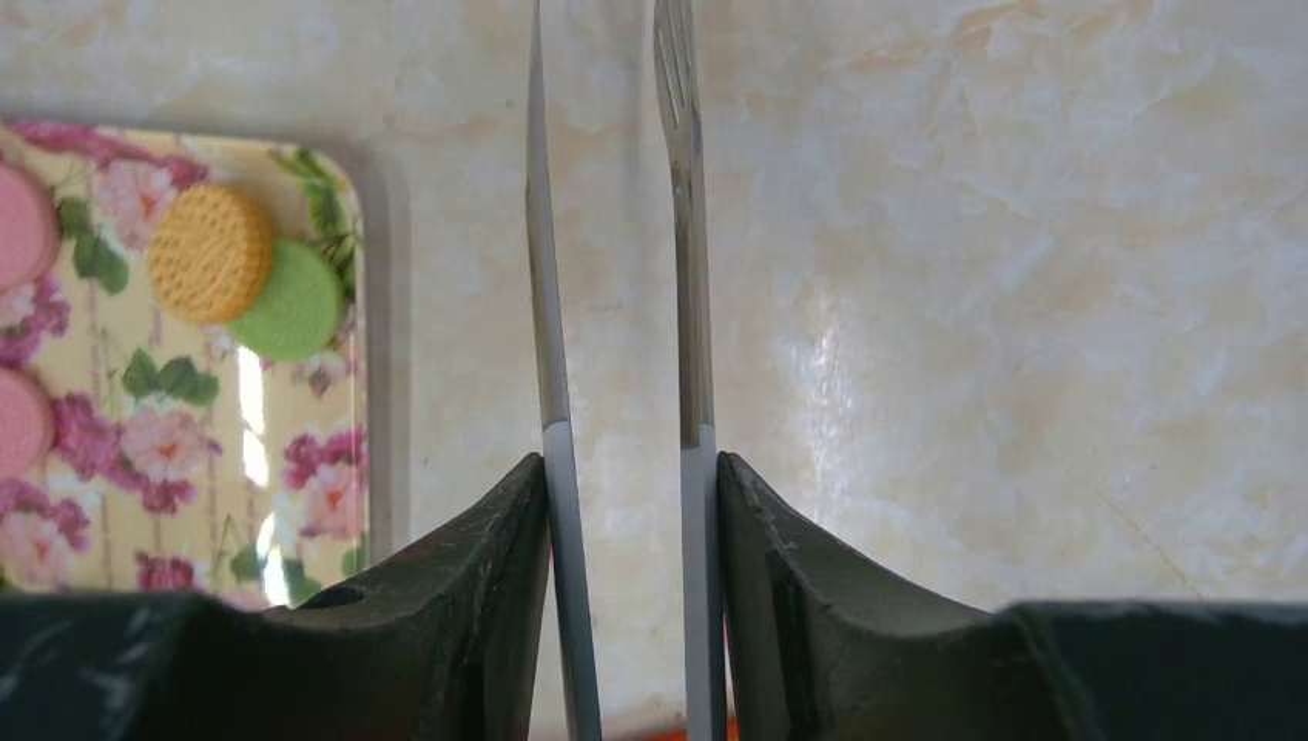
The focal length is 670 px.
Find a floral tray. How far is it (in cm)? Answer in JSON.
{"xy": [198, 490], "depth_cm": 26.1}
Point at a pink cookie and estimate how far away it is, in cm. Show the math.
Location: (30, 232)
Edges: (30, 178), (30, 281)
Span in pixels = 281 - 178 = 103 px
True span ~ 3.7 cm
Depth = focal length * true span / span in pixels = 670 * 3.7 / 103 = 24.1 cm
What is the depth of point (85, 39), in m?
0.233
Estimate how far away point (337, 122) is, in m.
0.236
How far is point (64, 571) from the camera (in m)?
0.270
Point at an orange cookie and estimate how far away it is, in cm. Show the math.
Location: (210, 246)
Edges: (210, 184), (210, 323)
Span in pixels = 323 - 184 = 139 px
True span ~ 4.7 cm
Depth = focal length * true span / span in pixels = 670 * 4.7 / 139 = 22.7 cm
